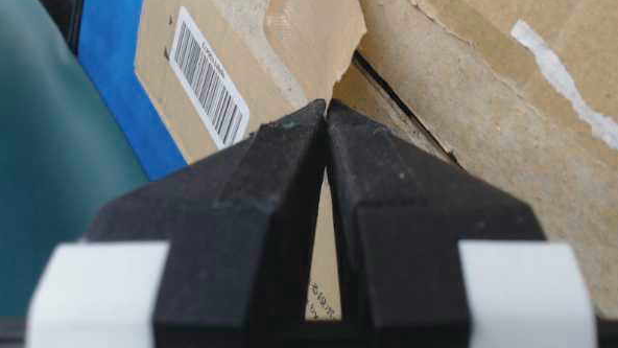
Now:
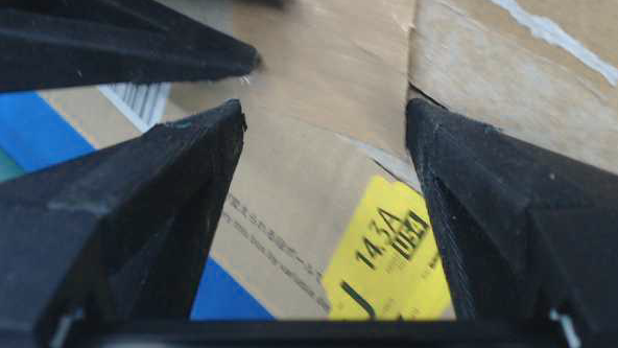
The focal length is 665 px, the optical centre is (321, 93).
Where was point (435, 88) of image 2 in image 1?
[482, 171]
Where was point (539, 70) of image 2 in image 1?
[593, 175]
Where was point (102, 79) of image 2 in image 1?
moved
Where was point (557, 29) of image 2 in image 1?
out of view
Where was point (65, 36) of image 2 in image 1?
moved
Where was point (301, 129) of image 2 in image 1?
hidden
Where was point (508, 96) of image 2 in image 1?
[556, 197]
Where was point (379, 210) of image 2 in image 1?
hidden
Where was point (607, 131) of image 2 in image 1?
out of view
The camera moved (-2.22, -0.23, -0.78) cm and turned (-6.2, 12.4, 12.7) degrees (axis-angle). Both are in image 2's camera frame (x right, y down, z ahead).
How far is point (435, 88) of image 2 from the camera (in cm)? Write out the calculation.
Same point in image 1: (482, 171)
Lens distortion: small
With the camera's turn undone = (482, 171) rotated by (6.2, -12.4, -12.7) degrees = (340, 77)
Shift in x = 340 − 435 = -95 px
Pixels from centre = 340 − 321 = 19 px
Depth = (focal length × move right − pixels from centre × move ahead) / shift = (665 × (-2.22) − 19 × (-0.78)) / (-95) = (-1476.3 − (-14.82)) / (-95) = -1461.48 / (-95) = 15.4 cm
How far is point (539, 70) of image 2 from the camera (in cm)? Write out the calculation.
Same point in image 1: (593, 175)
Lens distortion: small
With the camera's turn undone = (593, 175) rotated by (6.2, -12.4, -12.7) degrees = (440, 58)
Shift in x = 440 − 539 = -99 px
Pixels from centre = 440 − 321 = 119 px
Depth = (focal length × move right − pixels from centre × move ahead) / shift = (665 × (-2.22) − 119 × (-0.78)) / (-99) = (-1476.3 − (-92.82)) / (-99) = -1383.48 / (-99) = 14.0 cm
